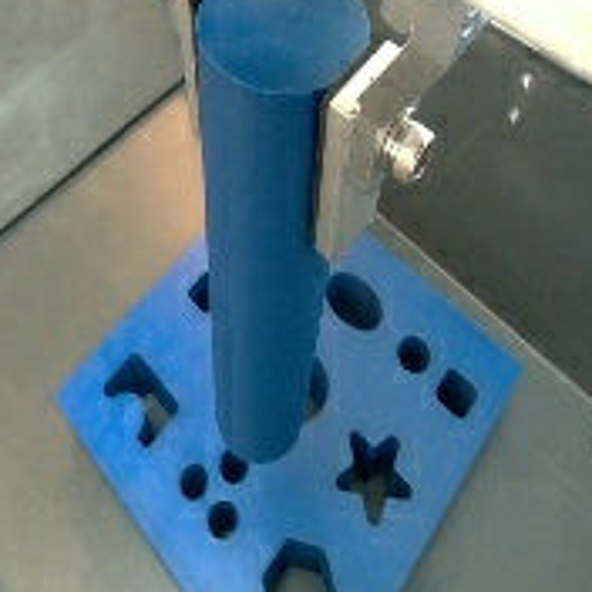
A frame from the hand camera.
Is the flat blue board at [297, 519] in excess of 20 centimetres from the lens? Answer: yes
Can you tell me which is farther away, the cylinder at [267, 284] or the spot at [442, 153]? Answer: the spot at [442, 153]
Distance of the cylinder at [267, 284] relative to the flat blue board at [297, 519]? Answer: 20.2 centimetres
